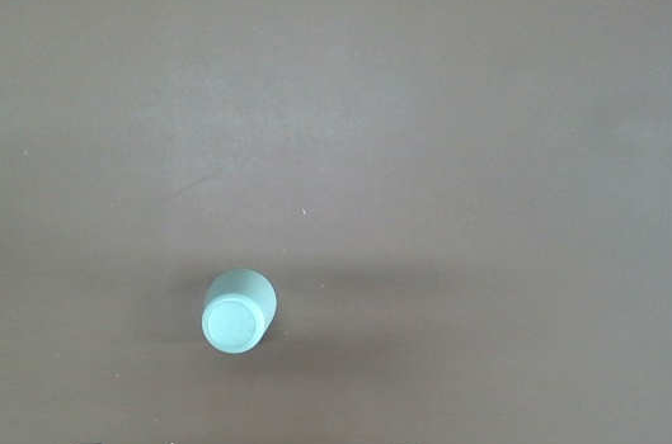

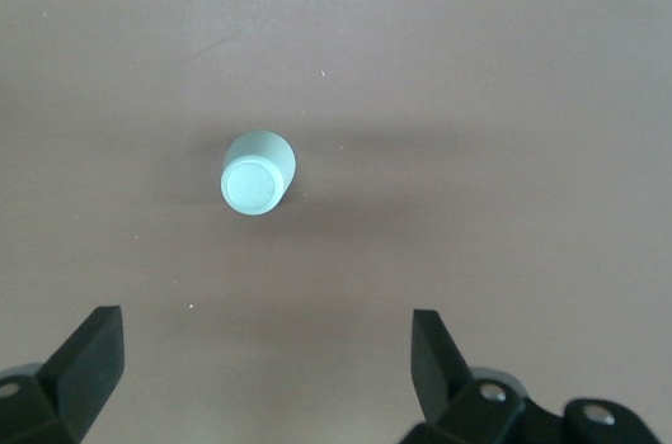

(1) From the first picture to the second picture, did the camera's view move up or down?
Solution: down
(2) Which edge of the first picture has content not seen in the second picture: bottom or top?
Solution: top
